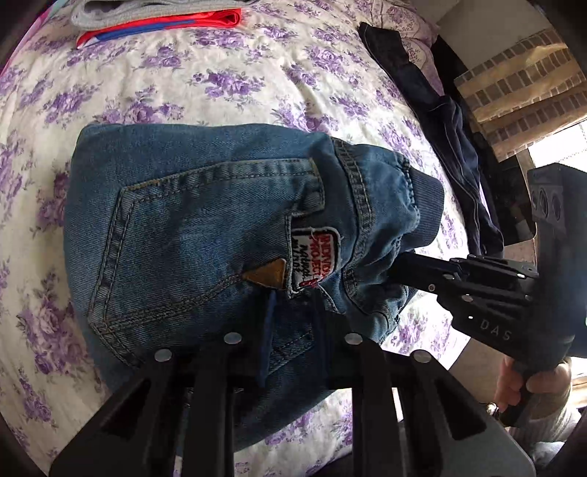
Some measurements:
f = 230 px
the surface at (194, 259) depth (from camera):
3.5 inches
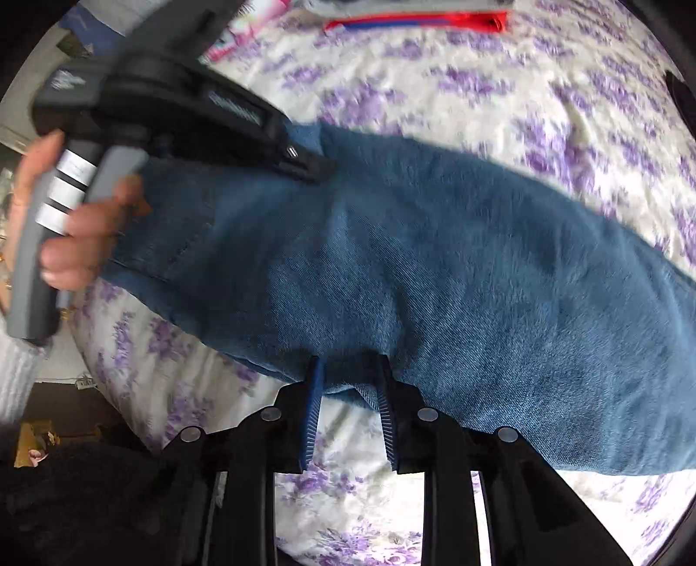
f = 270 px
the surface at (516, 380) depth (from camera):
3.9 inches
